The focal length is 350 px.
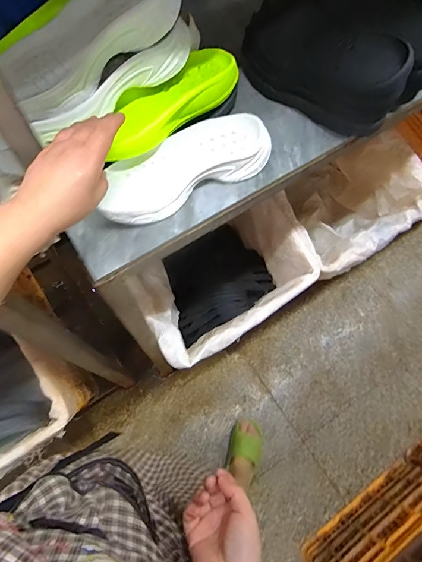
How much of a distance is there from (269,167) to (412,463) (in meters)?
1.168

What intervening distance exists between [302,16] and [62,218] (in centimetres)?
50.3

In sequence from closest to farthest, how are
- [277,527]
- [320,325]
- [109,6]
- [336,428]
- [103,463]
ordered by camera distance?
[109,6], [103,463], [277,527], [336,428], [320,325]

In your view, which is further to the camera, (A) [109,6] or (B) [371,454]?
(B) [371,454]

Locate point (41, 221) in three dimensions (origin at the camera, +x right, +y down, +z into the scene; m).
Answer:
(-0.154, -0.054, 0.321)

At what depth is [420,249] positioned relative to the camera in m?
1.541

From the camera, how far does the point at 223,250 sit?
3.785 feet

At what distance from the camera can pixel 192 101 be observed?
1.610ft

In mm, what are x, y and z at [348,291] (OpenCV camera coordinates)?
(575, 43, 1480)

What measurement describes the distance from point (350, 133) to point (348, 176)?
0.787 meters

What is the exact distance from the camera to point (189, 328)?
1.084 m

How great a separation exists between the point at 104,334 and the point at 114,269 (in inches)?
39.45

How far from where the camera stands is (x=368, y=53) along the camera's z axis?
1.535 feet

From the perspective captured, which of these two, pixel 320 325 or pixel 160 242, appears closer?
pixel 160 242

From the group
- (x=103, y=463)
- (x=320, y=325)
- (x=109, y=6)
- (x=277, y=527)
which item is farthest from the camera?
(x=320, y=325)

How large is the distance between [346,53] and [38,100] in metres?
0.416

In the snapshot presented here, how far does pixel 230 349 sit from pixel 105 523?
0.969 meters

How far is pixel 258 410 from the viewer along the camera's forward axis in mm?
1281

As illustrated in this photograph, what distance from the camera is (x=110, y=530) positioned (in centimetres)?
40.8

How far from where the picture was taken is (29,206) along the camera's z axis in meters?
0.319

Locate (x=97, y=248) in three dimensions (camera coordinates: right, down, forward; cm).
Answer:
(-15.0, -4.3, 46.6)

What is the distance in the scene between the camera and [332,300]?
4.712 feet
